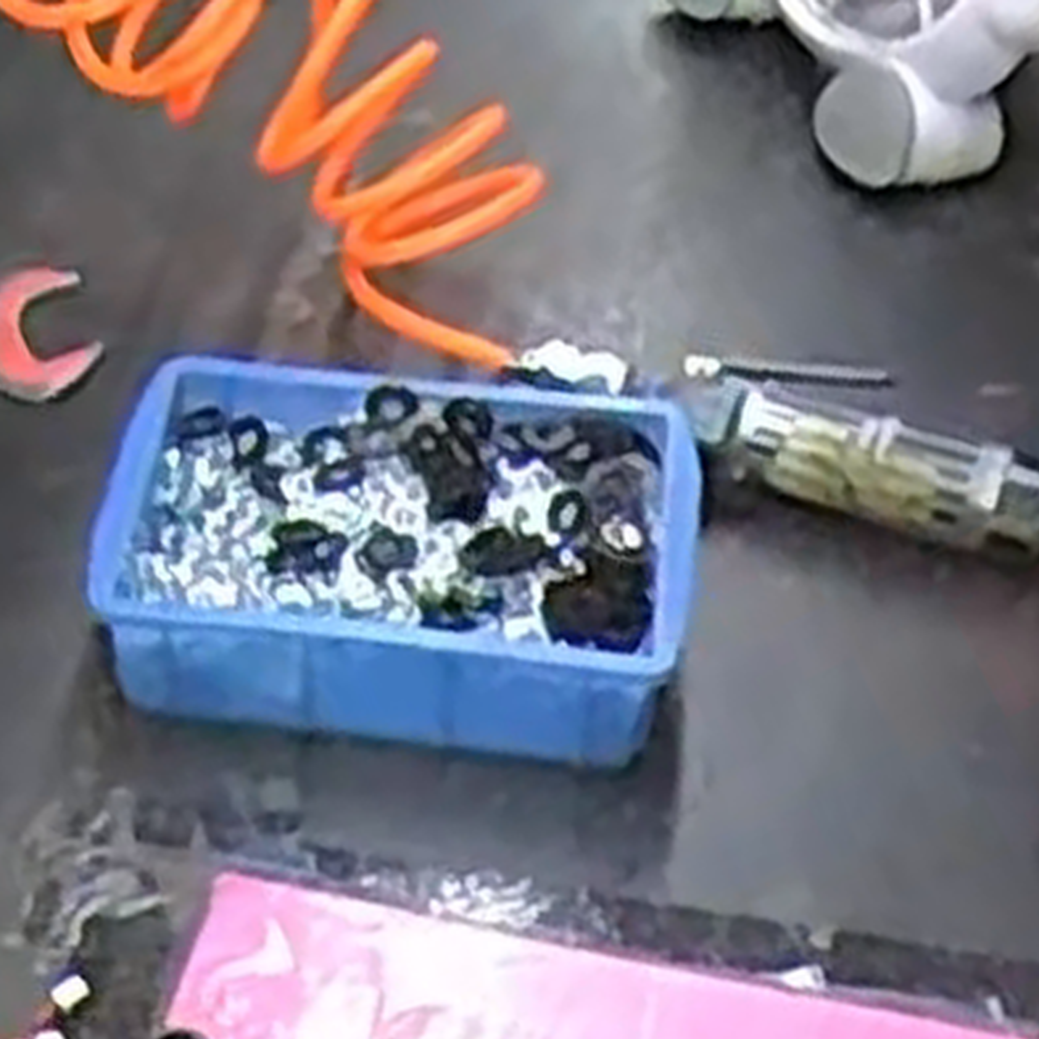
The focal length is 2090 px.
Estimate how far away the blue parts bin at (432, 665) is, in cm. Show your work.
Edges: (92, 530), (695, 588)
True span ≈ 21.4 cm
Span in the image = √((695 − 92)² + (588 − 530)²) = 606 px
Depth = focal length × true span ÷ span in the image = 2090 × 21.4 ÷ 606 = 73.8 cm
